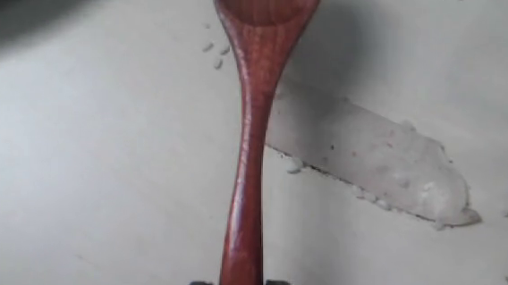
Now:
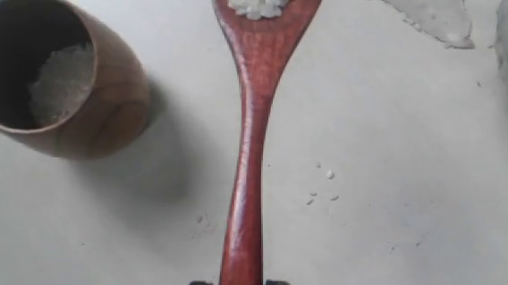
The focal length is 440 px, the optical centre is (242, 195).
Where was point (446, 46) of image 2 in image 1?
[436, 228]
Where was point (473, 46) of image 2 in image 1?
[479, 219]
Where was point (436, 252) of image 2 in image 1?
out of view
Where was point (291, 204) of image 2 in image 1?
out of view
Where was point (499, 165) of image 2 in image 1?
out of view
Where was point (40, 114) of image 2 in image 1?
out of view
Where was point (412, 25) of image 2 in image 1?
[372, 202]
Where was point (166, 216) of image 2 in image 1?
out of view
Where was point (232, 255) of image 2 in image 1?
moved
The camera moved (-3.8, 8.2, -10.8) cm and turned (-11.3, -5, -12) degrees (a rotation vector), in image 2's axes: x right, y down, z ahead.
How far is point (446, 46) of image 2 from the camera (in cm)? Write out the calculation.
In image 1: (436, 228)
Lens distortion: small
Corrected for the turn = (436, 228) rotated by (11.3, 5, 12) degrees = (480, 187)
Disparity in y = 187 - 46 = 141 px
Pixels from centre = 187 - 195 = -8 px
Depth = (focal length * move down - pixels from centre * move ahead) / disparity = (440 * 8.2 - (-8) * (-10.8)) / 141 = (3608 - 86.4) / 141 = 3521.6 / 141 = 25.0 cm
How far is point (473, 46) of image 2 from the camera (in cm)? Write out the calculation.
In image 1: (479, 219)
Lens distortion: small
Corrected for the turn = (479, 219) rotated by (11.3, 5, 12) degrees = (529, 187)
Disparity in y = 187 - 46 = 141 px
Pixels from centre = 187 - 195 = -8 px
Depth = (focal length * move down - pixels from centre * move ahead) / disparity = (440 * 8.2 - (-8) * (-10.8)) / 141 = (3608 - 86.4) / 141 = 3521.6 / 141 = 25.0 cm
